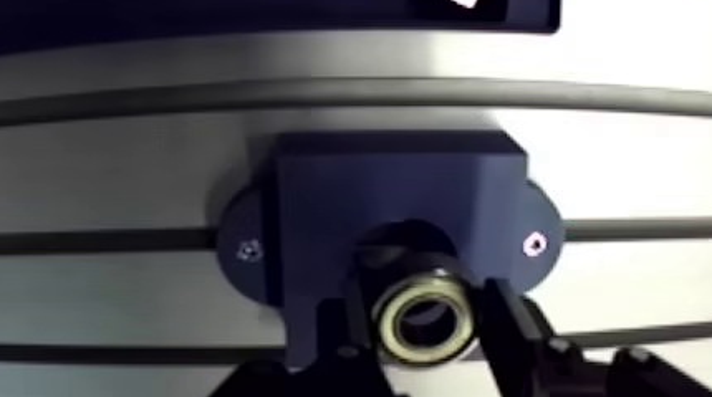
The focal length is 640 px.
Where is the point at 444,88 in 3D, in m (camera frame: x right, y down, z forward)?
(0.029, -0.036, 0.205)

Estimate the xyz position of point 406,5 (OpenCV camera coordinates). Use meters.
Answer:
(0.015, -0.058, 0.183)

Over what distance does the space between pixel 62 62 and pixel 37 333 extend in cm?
11.0

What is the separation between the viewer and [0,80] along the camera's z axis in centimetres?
18.8

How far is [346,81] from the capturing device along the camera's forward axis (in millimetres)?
202

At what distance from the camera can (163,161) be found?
204 millimetres

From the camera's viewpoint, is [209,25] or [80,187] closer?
[209,25]

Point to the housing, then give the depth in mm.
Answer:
[336, 207], 188 mm

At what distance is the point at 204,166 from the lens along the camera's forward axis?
0.205 metres

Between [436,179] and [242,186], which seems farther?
[242,186]

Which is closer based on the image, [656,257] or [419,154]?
[419,154]

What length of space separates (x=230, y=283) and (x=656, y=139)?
0.160 metres

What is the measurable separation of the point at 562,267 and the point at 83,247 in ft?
0.583

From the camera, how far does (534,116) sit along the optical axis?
20.7 cm

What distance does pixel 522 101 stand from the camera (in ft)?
0.685

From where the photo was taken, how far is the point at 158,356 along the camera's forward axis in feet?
0.778

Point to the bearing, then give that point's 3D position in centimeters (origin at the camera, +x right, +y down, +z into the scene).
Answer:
[424,321], at (2.0, 3.5, 18.1)

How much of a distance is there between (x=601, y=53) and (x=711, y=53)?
47 mm

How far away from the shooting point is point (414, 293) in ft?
0.560
